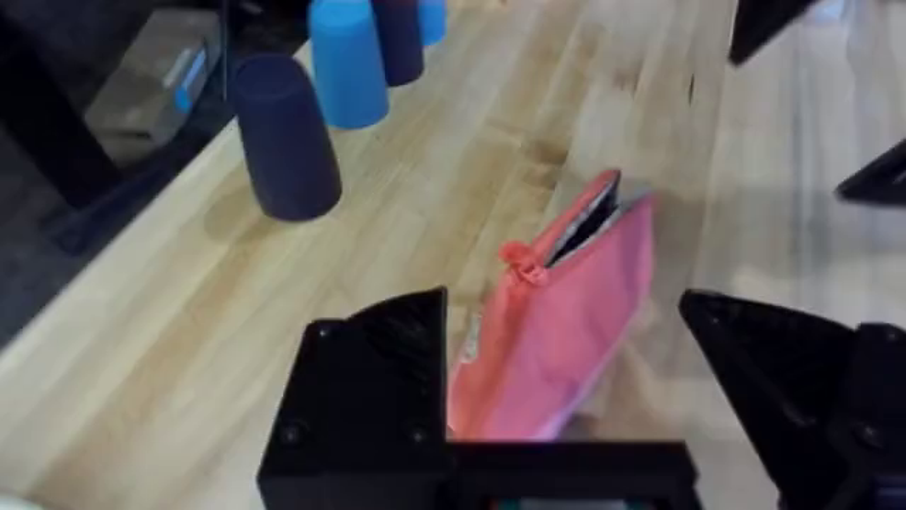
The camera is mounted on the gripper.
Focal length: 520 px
| length of the dark blue cylinder seen at (290, 160) (mm) | 131 |
| gripper opening for the dark blue cylinder seen at (290, 160) (mm) | 62 |
| closer to viewer the dark blue cylinder seen at (290, 160) vs the bag seen at (571, 291) | bag |
| real distance the bag seen at (571, 291) to the dark blue cylinder seen at (290, 160) (mm) | 230 |
